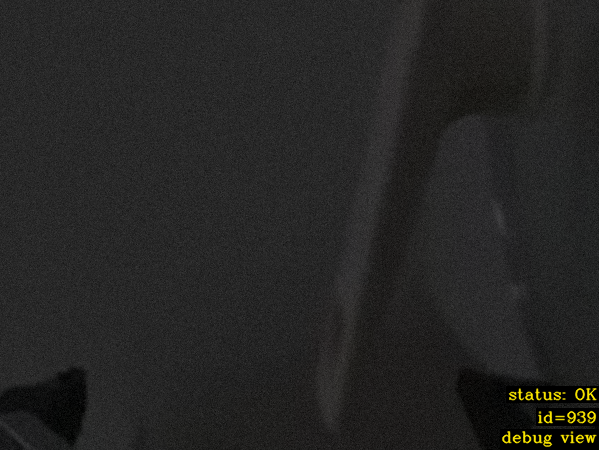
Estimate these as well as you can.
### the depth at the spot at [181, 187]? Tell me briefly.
The camera is 24.6 inches from the spot at [181, 187].

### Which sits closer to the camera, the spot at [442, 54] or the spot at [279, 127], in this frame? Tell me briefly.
The spot at [442, 54] sits closer.

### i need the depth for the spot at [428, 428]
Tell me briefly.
Depth: 26.4 inches.

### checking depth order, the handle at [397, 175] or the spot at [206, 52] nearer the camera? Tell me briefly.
The handle at [397, 175] is closer to the camera.

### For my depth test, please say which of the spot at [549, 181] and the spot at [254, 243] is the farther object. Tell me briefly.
That would be the spot at [254, 243].

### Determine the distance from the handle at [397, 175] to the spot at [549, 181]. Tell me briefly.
It's about 4.7 inches.

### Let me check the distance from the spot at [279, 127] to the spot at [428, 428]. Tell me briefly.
I'd say 9.4 inches.

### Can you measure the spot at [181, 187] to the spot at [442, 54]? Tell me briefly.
Close to 14.7 inches.

